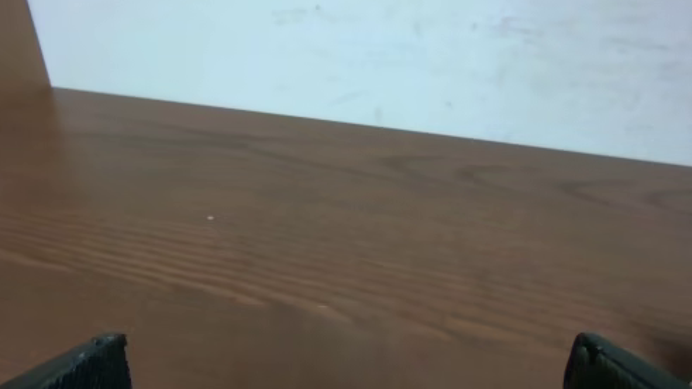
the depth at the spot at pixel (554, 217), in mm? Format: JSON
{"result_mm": 458}
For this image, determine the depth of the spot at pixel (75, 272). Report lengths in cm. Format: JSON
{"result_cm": 34.6}
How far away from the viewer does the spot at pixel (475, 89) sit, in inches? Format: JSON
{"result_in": 22.4}
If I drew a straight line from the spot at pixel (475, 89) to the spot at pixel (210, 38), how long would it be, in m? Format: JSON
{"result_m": 0.344}
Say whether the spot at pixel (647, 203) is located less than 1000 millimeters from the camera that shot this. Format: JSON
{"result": true}
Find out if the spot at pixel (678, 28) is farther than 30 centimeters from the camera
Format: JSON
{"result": true}
